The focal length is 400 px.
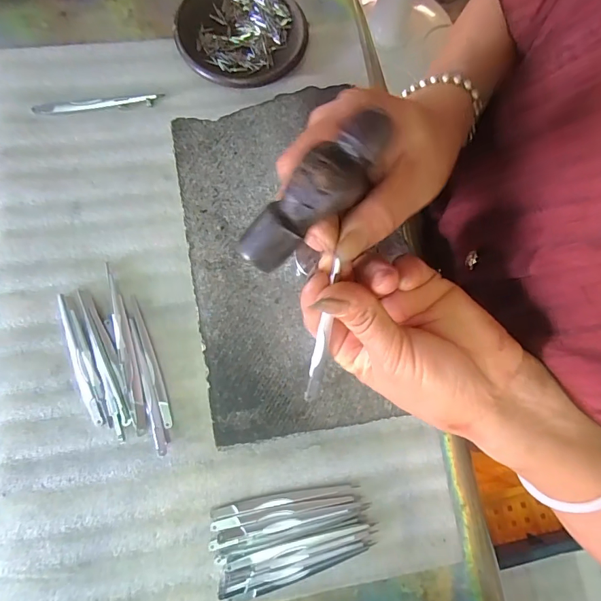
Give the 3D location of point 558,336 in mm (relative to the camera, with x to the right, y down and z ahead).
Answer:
(134, 18, 209)

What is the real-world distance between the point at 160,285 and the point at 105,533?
0.588 feet

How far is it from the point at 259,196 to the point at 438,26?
1008 mm

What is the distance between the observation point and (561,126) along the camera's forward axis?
0.201 metres

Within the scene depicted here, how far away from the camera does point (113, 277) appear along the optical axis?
320 millimetres

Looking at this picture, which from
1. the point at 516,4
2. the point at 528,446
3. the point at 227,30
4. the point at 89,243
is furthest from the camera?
the point at 227,30

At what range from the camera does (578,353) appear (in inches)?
7.72

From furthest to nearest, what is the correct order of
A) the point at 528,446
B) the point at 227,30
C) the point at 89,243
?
the point at 227,30 > the point at 89,243 > the point at 528,446

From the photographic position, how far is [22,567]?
0.902 feet

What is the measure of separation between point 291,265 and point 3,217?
0.785 feet

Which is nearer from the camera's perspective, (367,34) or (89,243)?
(89,243)

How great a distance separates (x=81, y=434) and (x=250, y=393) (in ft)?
0.456

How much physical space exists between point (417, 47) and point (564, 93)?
0.969 m

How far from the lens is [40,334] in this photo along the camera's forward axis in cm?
30.7

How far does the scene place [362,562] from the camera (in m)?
0.291

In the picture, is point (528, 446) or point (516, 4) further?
point (516, 4)

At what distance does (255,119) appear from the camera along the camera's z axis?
0.966 feet

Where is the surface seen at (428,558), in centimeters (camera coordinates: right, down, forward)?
(9.3, 18.8, 29.5)

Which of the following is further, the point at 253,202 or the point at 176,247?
the point at 176,247

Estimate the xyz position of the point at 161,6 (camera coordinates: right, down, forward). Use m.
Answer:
(-0.130, -0.275, 0.376)

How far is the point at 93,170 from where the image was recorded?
33.7 cm

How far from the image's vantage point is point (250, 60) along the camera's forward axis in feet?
1.185

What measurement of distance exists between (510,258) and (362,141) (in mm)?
152
